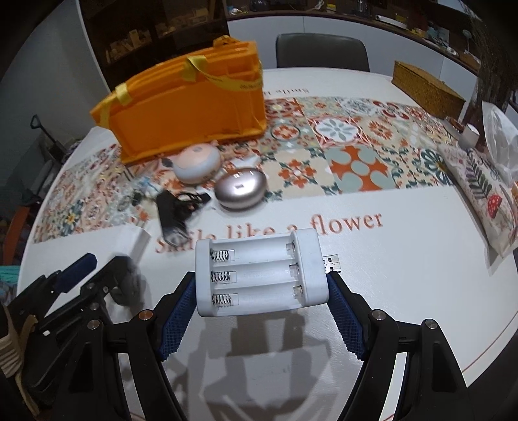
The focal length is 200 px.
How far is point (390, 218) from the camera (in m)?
0.208
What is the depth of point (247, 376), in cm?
14.3
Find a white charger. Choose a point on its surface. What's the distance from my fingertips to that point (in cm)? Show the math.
Where the fingertips would meet: pixel (263, 278), depth ≈ 12.9 cm
White charger: pixel (259, 269), depth ≈ 11.4 cm
Ahead = object depth − fingertip depth = 11.4 − 12.9 = -1.5 cm
Right of the fingertips ≈ -0.3 cm
Down from the fingertips ≈ -1.0 cm
Distance = √(ahead² + right² + down²) = √((-1.5)² + (-0.3)² + (-1.0)²) = 1.8 cm
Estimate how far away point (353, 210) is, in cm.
22.0
